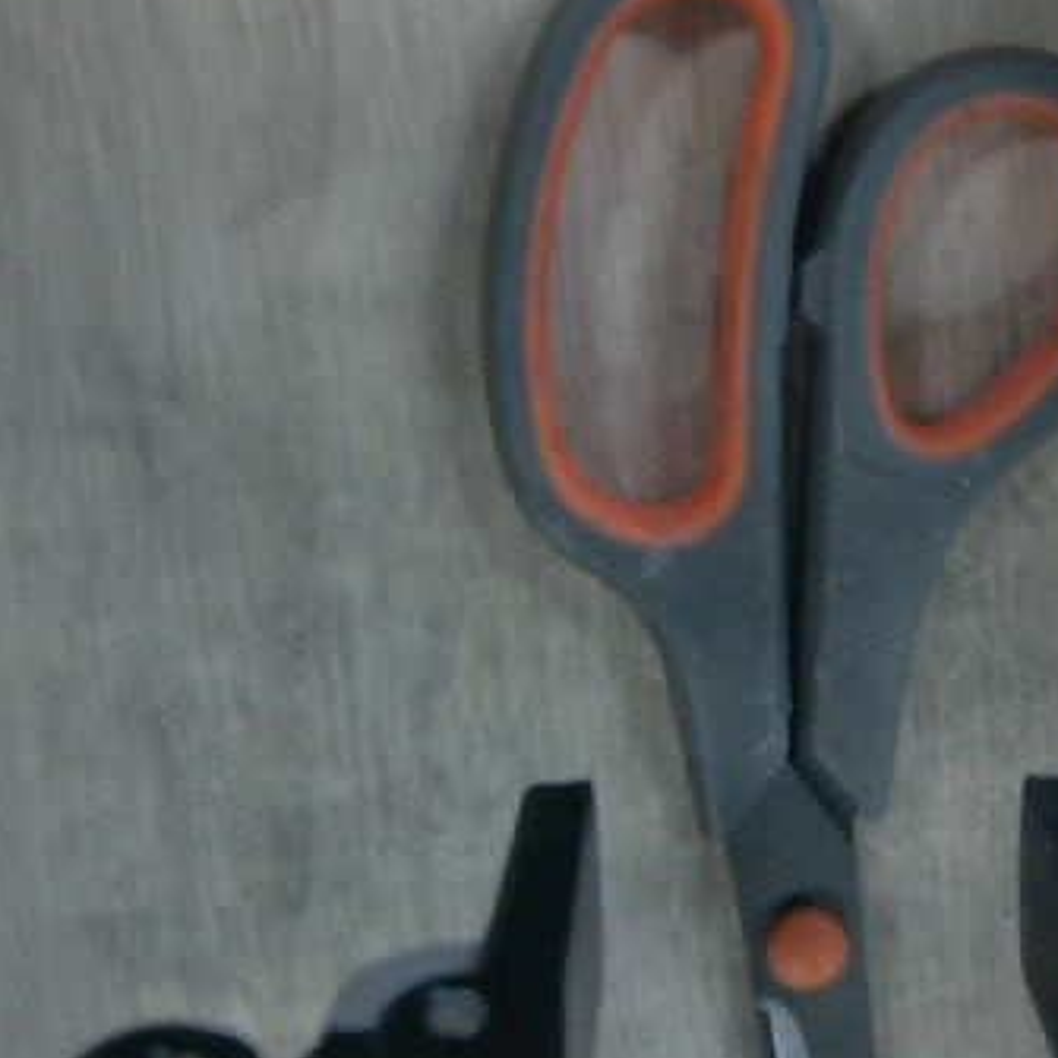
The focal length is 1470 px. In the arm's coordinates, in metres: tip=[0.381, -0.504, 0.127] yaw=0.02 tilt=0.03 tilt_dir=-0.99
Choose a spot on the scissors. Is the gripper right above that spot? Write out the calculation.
Scissors: at (753, 626)
Where the gripper would land: (796, 794)
Offset right in the picture ~ -0.006 m
Offset up in the picture ~ 0.022 m
Picture right, in the arm's axes = (cos(yaw), sin(yaw)) = (cos(0.02), sin(0.02)) = (1.000, 0.020)
Picture up, in the arm's axes = (-sin(yaw), cos(yaw)) = (-0.020, 1.000)
Move = offset right * picture right + offset up * picture up = -0.006 * (1.000, 0.020) + 0.022 * (-0.020, 1.000) = (-0.006, 0.022) m
New position = tip + move = (0.381, -0.504) + (-0.006, 0.022) = (0.375, -0.482) m
Length of the move = sqrt((-0.006)**2 + 0.022**2) = 0.023 m
Lined up (within 0.02 m)? 0.023 >= 0.02, so no
